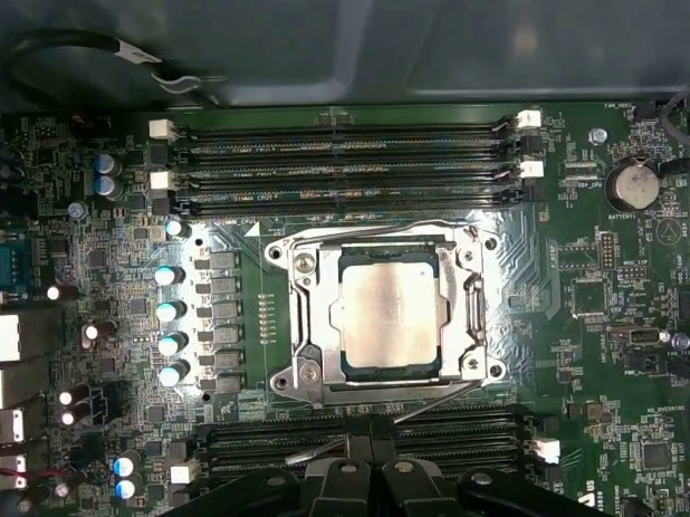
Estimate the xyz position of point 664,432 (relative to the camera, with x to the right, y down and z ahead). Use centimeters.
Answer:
(14.9, 8.1, 20.2)

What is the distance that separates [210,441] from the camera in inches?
7.23

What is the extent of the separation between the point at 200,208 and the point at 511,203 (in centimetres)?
13.7

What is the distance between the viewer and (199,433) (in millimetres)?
183

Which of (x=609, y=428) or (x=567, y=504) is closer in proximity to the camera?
(x=567, y=504)

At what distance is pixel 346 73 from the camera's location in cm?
17.2

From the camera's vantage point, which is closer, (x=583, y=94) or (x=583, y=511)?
(x=583, y=511)

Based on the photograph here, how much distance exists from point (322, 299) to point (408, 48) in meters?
0.10

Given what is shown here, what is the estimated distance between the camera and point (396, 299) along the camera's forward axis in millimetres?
187

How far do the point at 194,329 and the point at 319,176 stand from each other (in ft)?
0.28

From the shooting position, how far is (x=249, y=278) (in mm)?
191

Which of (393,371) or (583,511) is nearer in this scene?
(583,511)

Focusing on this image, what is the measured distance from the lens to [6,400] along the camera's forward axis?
0.522ft

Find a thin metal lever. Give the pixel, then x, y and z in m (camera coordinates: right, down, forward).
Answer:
(322, 449), at (-0.010, 0.082, 0.188)

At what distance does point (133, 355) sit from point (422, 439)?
0.13 meters

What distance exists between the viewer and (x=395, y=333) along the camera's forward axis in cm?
18.7

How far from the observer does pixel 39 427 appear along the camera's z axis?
17.9 centimetres

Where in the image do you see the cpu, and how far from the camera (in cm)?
(386,317), 18.7 cm

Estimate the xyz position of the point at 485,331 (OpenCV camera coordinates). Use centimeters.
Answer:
(6.1, 3.2, 19.3)
